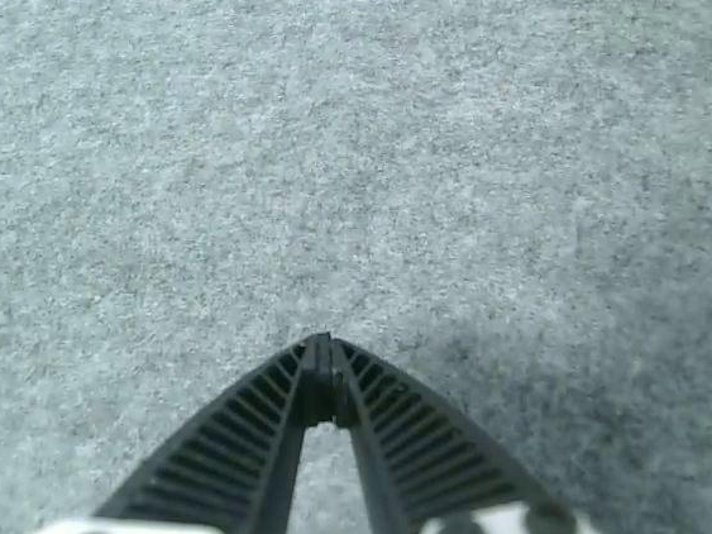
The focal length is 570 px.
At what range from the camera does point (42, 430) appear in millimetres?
196

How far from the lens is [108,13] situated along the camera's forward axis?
296mm

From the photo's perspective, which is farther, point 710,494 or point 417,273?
point 417,273

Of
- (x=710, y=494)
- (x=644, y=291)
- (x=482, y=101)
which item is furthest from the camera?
(x=482, y=101)

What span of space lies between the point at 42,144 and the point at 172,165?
70 millimetres

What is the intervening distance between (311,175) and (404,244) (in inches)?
1.92

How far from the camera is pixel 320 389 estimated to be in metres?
0.12

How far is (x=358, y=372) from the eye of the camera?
12.0 centimetres

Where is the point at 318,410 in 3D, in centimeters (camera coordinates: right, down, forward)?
(-0.8, 2.9, 11.6)

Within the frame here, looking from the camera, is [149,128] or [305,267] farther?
[149,128]

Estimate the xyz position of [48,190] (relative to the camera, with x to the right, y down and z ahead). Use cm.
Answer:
(-13.1, -3.3, 24.7)

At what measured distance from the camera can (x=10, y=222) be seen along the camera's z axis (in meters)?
0.24

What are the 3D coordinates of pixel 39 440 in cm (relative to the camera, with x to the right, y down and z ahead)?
(-10.6, 5.8, 19.5)

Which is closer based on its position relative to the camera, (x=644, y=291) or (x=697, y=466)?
(x=697, y=466)

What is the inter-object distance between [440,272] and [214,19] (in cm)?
17.8

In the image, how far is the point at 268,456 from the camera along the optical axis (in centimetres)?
9.2

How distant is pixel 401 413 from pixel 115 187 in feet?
0.60

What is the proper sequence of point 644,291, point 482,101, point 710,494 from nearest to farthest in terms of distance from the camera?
point 710,494 → point 644,291 → point 482,101

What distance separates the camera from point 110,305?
0.21 m

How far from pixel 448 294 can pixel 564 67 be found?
0.11 meters

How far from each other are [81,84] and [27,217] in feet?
0.24

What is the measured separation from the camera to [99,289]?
218mm

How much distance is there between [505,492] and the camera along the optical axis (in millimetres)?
81
